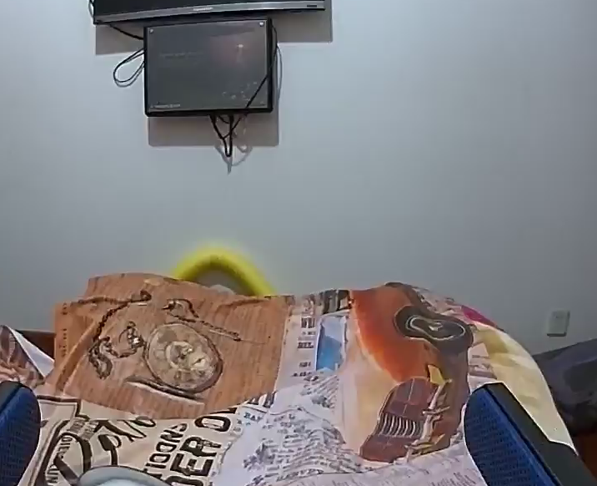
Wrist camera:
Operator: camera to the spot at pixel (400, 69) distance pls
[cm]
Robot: 153.8 cm
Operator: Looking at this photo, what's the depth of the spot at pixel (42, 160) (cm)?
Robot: 161.4 cm
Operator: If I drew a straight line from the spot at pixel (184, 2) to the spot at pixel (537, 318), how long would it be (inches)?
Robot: 62.8 in
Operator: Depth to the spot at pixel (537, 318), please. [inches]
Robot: 67.5 in
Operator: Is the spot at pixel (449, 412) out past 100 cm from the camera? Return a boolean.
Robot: False
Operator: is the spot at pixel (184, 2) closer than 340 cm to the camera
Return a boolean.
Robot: True
